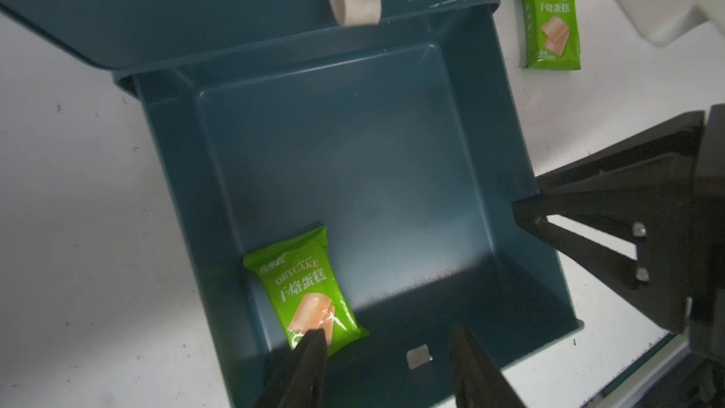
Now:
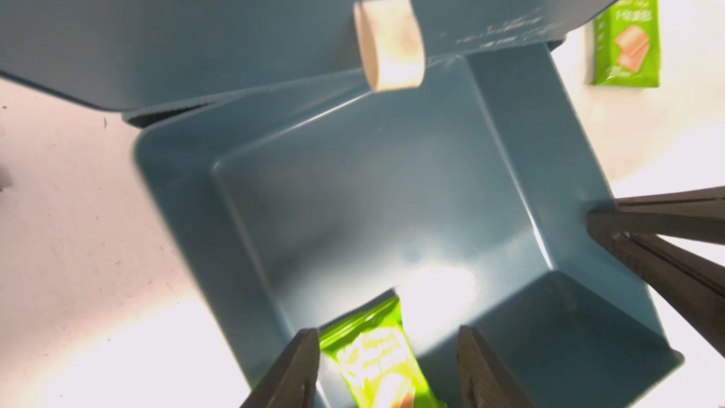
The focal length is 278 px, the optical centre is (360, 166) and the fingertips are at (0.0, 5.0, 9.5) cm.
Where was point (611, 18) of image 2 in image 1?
[536, 10]
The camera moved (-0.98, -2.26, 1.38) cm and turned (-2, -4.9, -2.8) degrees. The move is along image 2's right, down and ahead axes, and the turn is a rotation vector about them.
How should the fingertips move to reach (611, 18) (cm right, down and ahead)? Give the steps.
In image 1: (536, 10)
Lens distortion: small
With the camera's turn undone = (536, 10) rotated by (2, 4.9, 2.8) degrees = (584, -3)
Parallax in x = 584 - 611 = -27 px
Pixels from centre = 584 - 360 = 224 px
Depth = (focal length × move right - pixels from centre × move ahead) / parallax = (278 × (-0.98) - 224 × 1.38) / (-27) = (-272.44 - 309.12) / (-27) = -581.56 / (-27) = 21.5 cm
Right of the camera ≈ 19.4 cm
Down from the camera ≈ -10.8 cm
Offset = (right, down, depth) - fingertips = (19.4, -10.8, 21.5) - (0.0, 5.0, 9.5) = (19.4, -15.8, 12.0) cm
Between the fingers? no
